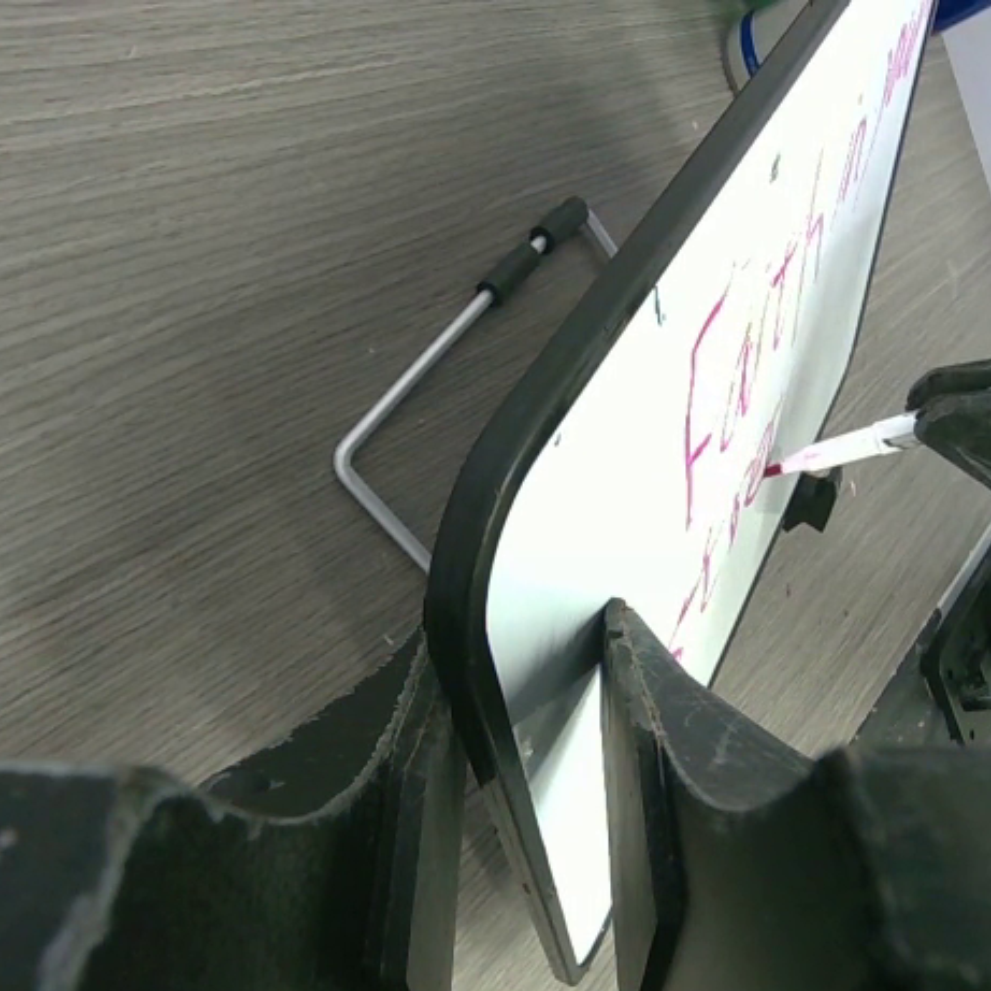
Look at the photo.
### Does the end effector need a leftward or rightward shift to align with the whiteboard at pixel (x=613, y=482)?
Right.

